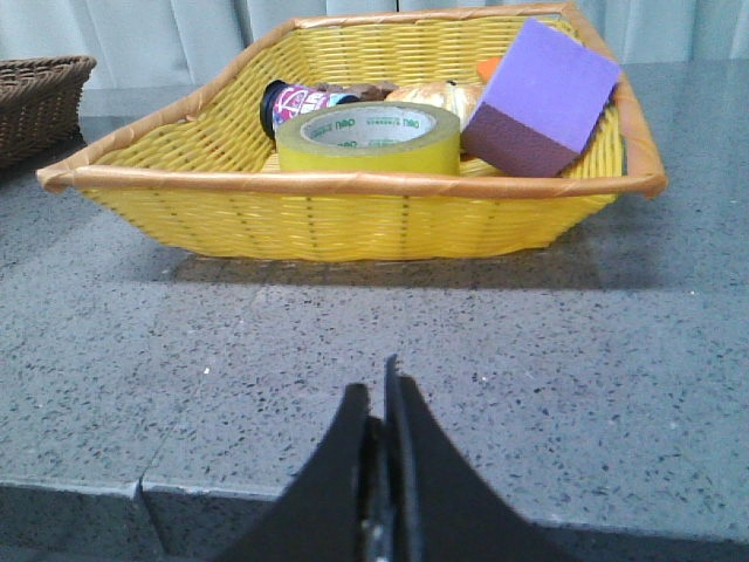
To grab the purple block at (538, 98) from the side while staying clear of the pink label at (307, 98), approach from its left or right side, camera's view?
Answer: right
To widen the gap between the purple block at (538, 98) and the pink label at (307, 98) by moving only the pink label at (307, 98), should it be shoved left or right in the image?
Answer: left
